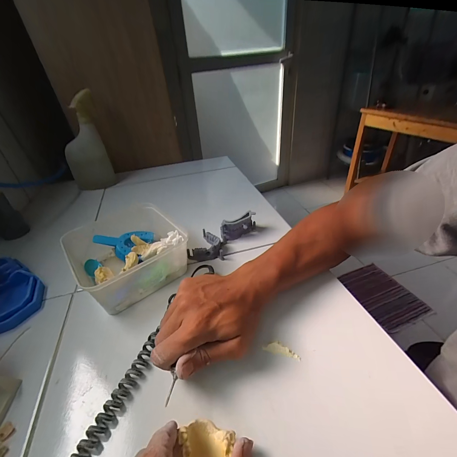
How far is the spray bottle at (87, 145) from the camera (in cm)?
66.9
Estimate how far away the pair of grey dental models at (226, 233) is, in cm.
46.7
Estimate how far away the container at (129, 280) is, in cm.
41.5
